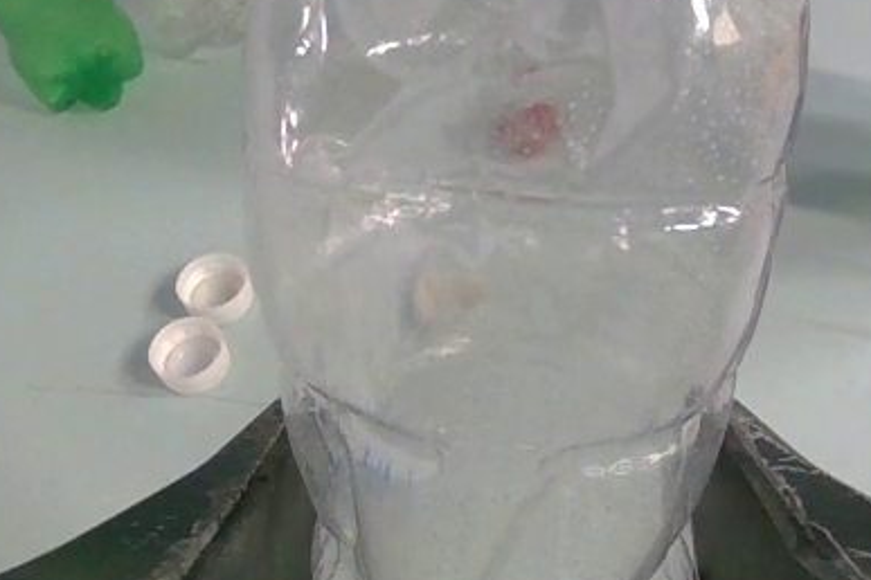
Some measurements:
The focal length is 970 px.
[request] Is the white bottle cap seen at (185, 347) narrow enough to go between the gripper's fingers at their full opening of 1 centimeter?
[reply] Nope.
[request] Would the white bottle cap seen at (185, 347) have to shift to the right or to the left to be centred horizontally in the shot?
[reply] Right.
